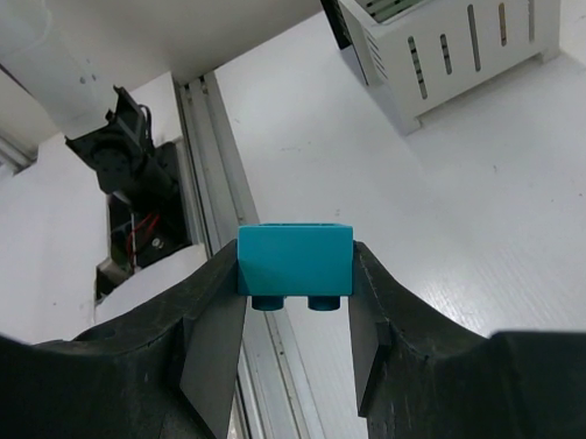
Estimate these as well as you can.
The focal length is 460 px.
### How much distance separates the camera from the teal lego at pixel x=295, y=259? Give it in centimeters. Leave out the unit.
12.4

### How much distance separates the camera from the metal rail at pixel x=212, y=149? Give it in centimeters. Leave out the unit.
62.6

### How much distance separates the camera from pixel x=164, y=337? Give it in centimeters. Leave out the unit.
7.5

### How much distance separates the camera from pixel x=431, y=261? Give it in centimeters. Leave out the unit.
40.1

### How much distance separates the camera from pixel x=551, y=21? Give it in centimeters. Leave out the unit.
43.7

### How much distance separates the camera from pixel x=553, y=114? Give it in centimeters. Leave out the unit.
43.2

